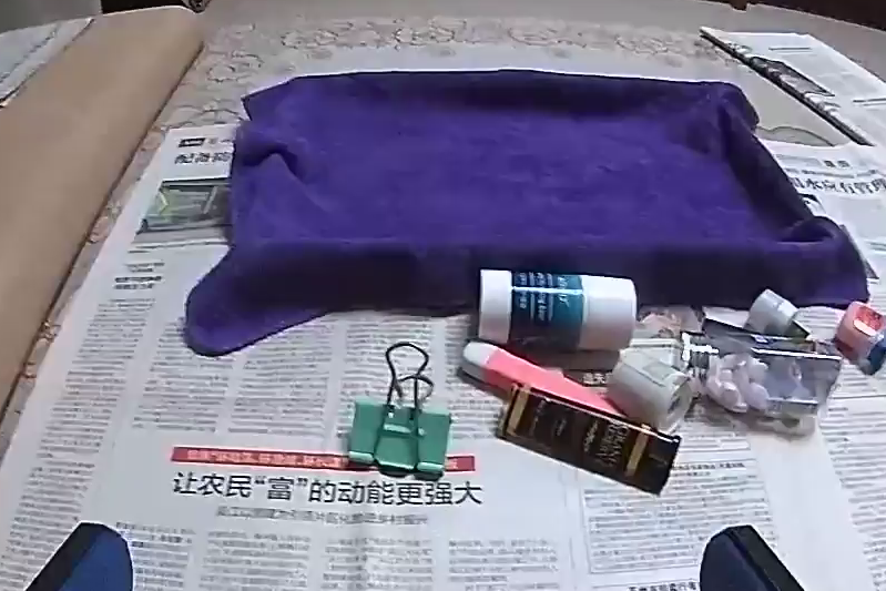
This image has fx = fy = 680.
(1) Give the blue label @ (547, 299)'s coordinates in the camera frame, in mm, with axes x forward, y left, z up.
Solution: 313, -60, 18
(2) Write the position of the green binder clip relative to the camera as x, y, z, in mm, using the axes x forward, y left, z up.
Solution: 290, 10, -41
